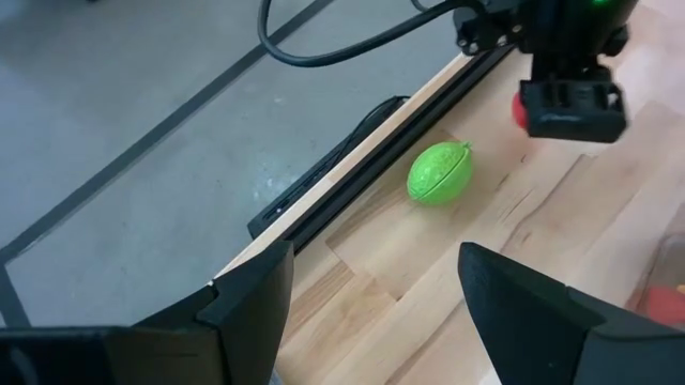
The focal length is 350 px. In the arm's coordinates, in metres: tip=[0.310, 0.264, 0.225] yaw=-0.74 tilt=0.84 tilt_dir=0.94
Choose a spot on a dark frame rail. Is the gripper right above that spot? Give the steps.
Dark frame rail: pixel (366, 173)
Spot straight below the gripper: (389, 333)
Error right in the image ≈ -0.014 m
Error up in the image ≈ 0.144 m
Image right, in the arm's axes = (cos(yaw), sin(yaw)) = (cos(-0.74), sin(-0.74)) = (0.738, -0.674)
Image up, in the arm's axes = (-sin(yaw), cos(yaw)) = (0.674, 0.738)
Move = error right × image right + error up × image up = -0.014 × (0.738, -0.674) + 0.144 × (0.674, 0.738) = (0.087, 0.116) m
New position = tip + move = (0.310, 0.264) + (0.087, 0.116) = (0.397, 0.380) m
Length of the move = √(0.087² + 0.116²) = 0.145 m
Lined up (within 0.02 m)? 0.145 ≥ 0.02, so no
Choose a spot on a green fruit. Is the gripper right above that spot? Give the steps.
Green fruit: pixel (440, 173)
Spot straight below the gripper: (389, 333)
Error right in the image ≈ 0.052 m
Error up in the image ≈ 0.123 m
Image right, in the arm's axes = (cos(yaw), sin(yaw)) = (cos(-0.74), sin(-0.74)) = (0.738, -0.674)
Image up, in the arm's axes = (-sin(yaw), cos(yaw)) = (0.674, 0.738)
Move = error right × image right + error up × image up = 0.052 × (0.738, -0.674) + 0.123 × (0.674, 0.738) = (0.121, 0.056) m
New position = tip + move = (0.310, 0.264) + (0.121, 0.056) = (0.431, 0.320) m
Length of the move = √(0.121² + 0.056²) = 0.133 m
Lined up (within 0.02 m)? 0.133 ≥ 0.02, so no
